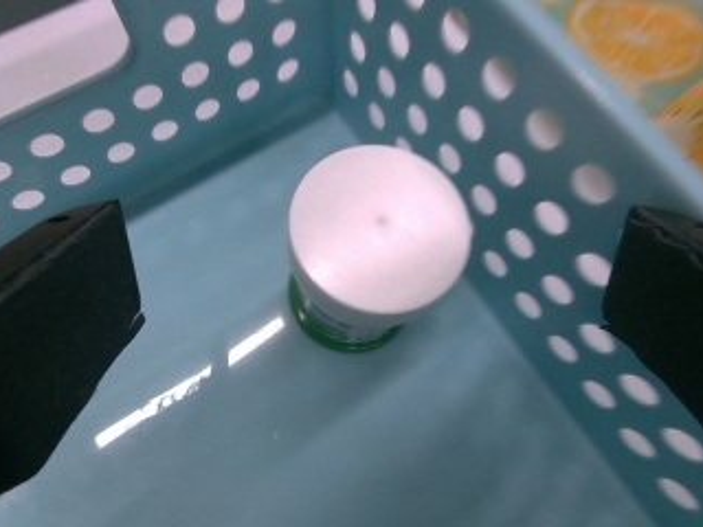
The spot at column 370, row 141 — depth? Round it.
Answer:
0.17 metres.
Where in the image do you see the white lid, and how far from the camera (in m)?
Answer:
column 381, row 236, 0.10 metres
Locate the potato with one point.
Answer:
The camera can't see the potato from here.
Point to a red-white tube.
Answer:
This image doesn't seem to have a red-white tube in it.
